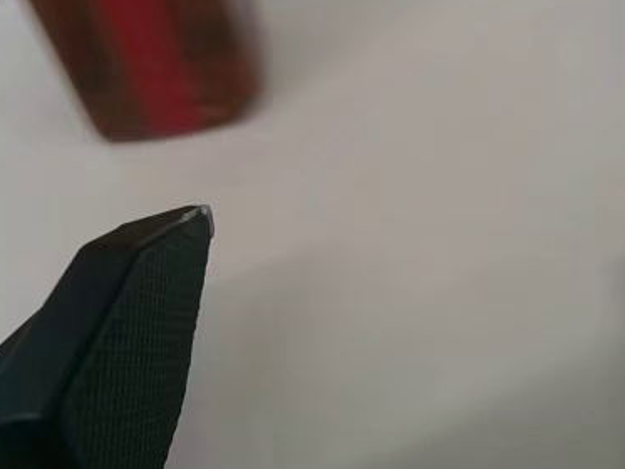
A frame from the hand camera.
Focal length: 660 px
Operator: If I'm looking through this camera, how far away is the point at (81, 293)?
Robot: Approx. 7.2 centimeters.
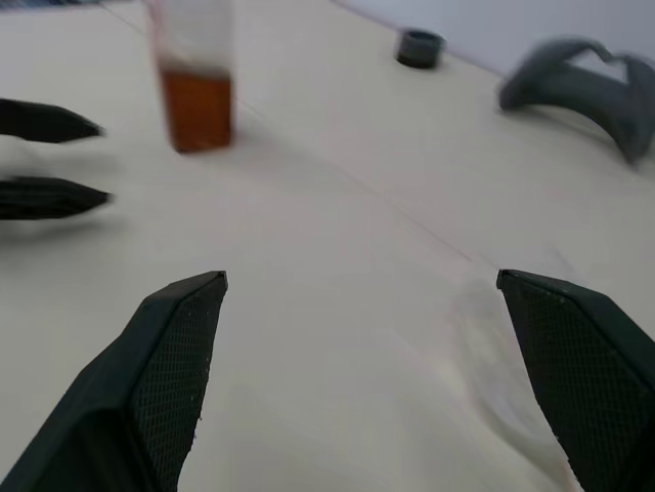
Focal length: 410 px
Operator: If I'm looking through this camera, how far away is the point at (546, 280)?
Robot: Approx. 8.7 centimeters.
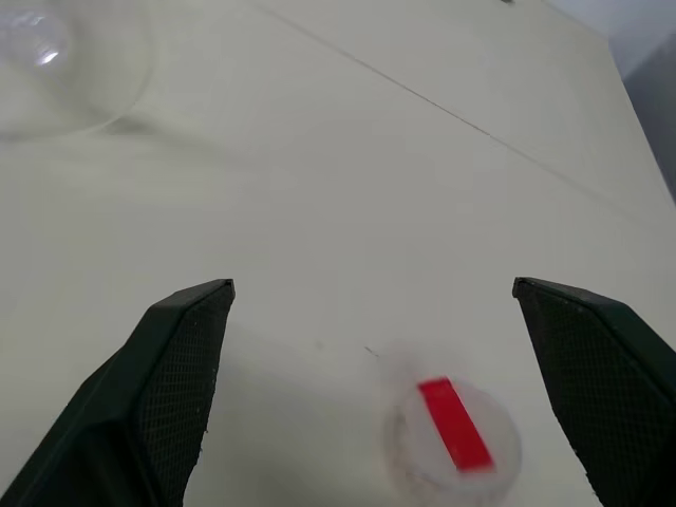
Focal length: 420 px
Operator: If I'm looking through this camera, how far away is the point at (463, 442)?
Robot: Approx. 14.4 centimeters.
